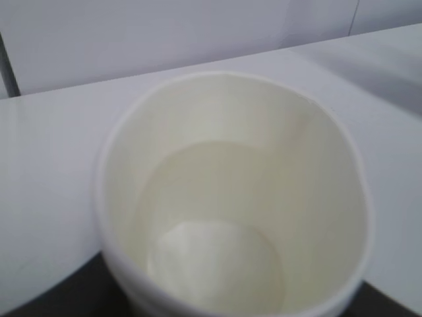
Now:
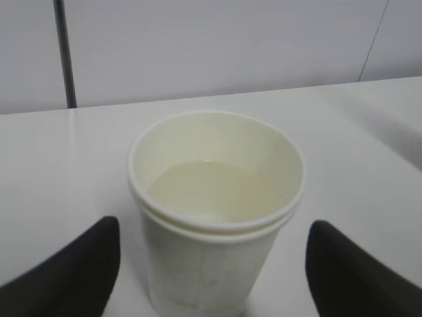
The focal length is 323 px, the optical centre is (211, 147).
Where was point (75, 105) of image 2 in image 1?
[18, 92]
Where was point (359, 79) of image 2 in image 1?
[348, 33]
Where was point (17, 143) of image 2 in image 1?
out of view
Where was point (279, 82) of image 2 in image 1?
[263, 43]
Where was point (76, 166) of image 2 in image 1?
[19, 170]
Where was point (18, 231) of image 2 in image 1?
out of view
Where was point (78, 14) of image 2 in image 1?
out of view
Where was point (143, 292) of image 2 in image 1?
out of view
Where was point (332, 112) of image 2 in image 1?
[326, 72]
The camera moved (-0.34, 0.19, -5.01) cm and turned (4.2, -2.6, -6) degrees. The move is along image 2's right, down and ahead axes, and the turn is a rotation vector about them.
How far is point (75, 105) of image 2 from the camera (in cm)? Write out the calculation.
Same point in image 1: (18, 92)
Lens distortion: small
With the camera's turn undone = (18, 92) rotated by (-4.2, 2.6, 6) degrees = (45, 99)
Shift in x = 45 - 75 = -30 px
Pixels from centre = 45 - 211 = -166 px
Depth = (focal length * move right - pixels from centre * move ahead) / shift = (323 * (-0.34) - (-166) * (-5.01)) / (-30) = (-109.82 - 831.66) / (-30) = -941.48 / (-30) = 31.4 cm
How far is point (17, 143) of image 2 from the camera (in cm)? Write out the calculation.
Same point in image 1: out of view, so can't triangulate
Estimated depth: about 25.8 cm
